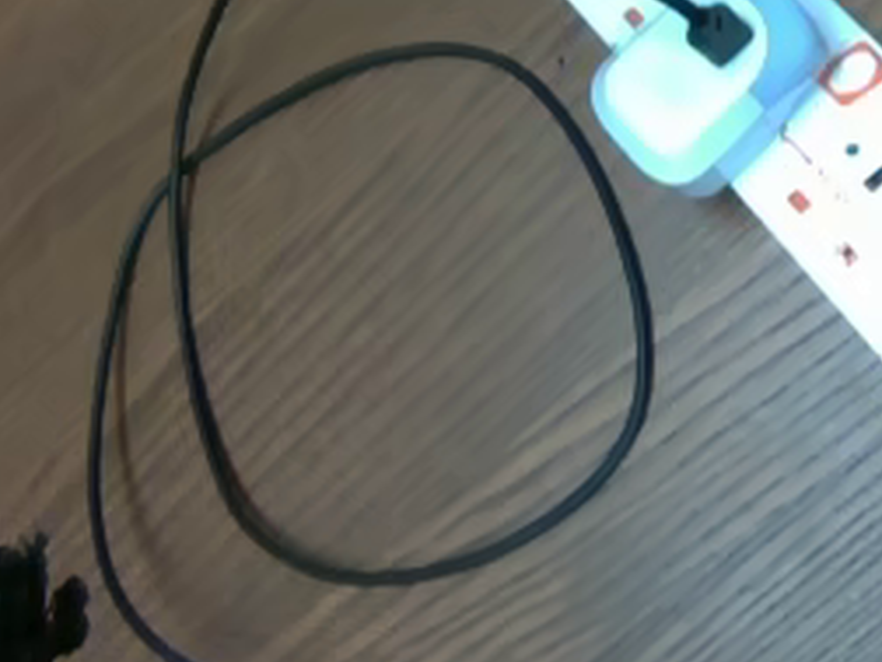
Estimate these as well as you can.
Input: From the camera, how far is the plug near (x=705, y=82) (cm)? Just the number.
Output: 33.8
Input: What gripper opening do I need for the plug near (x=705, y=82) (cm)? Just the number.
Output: 6.8
